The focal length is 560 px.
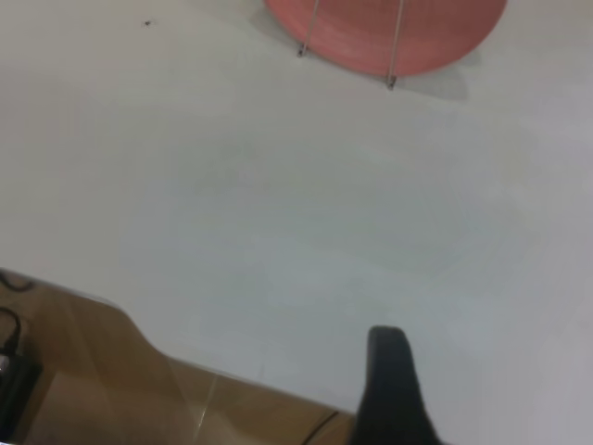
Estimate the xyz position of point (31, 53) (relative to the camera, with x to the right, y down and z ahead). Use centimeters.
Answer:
(-22.1, -14.8, 48.4)

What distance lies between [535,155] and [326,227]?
19.0cm

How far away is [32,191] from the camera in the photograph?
43.9 centimetres

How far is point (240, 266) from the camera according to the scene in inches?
16.80

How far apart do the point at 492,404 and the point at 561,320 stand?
86 millimetres

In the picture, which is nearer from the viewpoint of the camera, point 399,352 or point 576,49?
point 399,352

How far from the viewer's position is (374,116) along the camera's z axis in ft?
1.582

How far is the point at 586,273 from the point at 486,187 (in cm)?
10.0

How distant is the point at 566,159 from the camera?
47.7 cm

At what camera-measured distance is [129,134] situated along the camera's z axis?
18.19 inches

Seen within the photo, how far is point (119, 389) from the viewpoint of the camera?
106.0 centimetres

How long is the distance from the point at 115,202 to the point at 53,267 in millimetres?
66

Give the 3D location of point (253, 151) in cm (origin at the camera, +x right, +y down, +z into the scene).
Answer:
(-3.1, -6.2, 46.3)

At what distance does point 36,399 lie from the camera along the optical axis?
106.0 cm

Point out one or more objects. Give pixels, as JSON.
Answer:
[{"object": "rack wires", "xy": [394, 46]}]

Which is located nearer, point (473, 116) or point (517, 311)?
point (517, 311)

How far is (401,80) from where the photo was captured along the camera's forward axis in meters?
0.496
